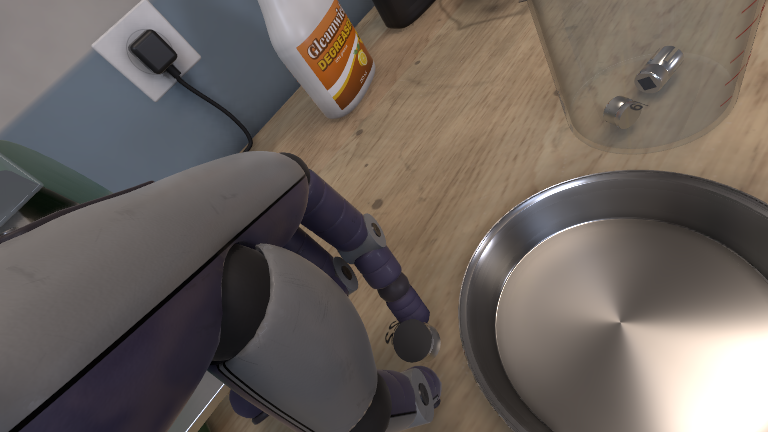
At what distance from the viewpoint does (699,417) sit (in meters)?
0.164

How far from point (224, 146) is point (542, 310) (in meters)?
0.490

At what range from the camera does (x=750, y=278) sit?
0.183m

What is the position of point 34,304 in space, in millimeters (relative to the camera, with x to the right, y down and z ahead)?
(-44, 11, 49)

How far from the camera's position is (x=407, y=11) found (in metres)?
0.521

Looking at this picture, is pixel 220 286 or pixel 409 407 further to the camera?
pixel 409 407

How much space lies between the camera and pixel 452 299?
0.871 ft

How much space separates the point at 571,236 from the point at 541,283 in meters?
0.035

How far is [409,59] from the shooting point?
1.591 ft

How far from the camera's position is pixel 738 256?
0.190m

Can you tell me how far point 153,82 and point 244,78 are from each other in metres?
0.115

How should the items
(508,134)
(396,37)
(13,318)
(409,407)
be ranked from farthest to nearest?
1. (396,37)
2. (508,134)
3. (409,407)
4. (13,318)

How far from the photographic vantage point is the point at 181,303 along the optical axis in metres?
0.063

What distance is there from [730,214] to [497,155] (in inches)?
6.34

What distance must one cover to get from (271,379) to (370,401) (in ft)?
0.102

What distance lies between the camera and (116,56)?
45.0 cm

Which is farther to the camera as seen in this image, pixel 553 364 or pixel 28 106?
pixel 28 106

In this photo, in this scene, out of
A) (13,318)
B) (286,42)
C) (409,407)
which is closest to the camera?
(13,318)

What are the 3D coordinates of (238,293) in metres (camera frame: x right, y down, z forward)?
(-0.028, 0.015, 0.076)

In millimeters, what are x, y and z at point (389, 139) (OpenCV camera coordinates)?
(6, -80, 408)

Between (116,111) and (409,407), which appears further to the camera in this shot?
(116,111)

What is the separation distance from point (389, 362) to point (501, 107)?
23.8cm

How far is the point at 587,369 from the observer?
0.193 metres
